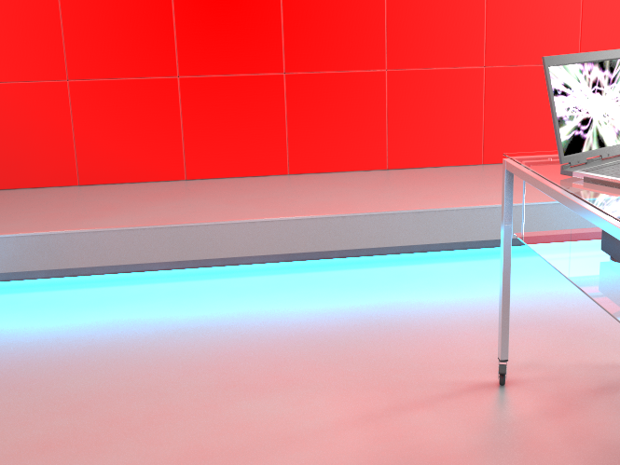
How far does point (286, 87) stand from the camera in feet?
13.1

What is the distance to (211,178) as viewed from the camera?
13.4ft

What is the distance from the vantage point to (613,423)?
7.16 ft

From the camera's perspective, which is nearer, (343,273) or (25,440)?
(25,440)

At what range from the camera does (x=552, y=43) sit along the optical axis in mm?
4059

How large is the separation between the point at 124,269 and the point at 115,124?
798 mm

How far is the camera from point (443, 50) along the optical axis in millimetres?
4017

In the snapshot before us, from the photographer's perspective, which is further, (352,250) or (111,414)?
(352,250)

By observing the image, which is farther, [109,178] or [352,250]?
[109,178]

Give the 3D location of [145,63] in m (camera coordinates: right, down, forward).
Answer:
(-0.76, -0.79, 3.90)

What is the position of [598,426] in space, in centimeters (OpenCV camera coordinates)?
(77, 52, 217)

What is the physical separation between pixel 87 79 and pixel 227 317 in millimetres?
1525

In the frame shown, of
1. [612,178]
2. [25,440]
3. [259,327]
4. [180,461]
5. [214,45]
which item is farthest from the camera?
[214,45]

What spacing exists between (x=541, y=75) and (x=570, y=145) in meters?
2.28

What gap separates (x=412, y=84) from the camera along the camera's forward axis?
405 cm

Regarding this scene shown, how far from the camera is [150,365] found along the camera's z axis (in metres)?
2.66

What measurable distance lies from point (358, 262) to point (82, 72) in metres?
1.56

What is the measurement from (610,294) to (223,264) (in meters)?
2.07

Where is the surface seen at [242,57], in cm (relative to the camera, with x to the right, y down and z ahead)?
(-32, -83, 393)

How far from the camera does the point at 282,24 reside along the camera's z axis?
3.91m

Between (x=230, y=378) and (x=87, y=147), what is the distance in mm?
1849

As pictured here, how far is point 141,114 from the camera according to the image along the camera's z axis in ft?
13.0

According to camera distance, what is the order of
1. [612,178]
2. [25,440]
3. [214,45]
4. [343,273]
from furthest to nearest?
[214,45]
[343,273]
[25,440]
[612,178]
